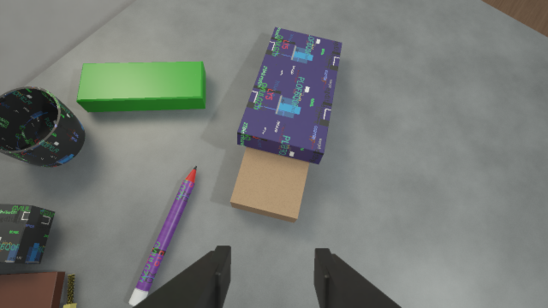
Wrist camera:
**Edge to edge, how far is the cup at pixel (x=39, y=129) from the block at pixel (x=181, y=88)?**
1.0 centimetres

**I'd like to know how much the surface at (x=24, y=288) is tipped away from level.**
0°

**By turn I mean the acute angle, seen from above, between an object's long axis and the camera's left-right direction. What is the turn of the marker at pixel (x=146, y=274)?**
72°

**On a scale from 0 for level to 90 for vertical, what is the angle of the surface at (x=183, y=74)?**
0°

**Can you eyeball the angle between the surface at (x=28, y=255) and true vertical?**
0°

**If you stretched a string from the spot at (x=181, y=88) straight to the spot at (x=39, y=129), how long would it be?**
15.0 centimetres

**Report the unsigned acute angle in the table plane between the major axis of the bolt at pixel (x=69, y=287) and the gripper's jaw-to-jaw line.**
79°

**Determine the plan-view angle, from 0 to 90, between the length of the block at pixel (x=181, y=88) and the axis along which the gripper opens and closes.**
5°

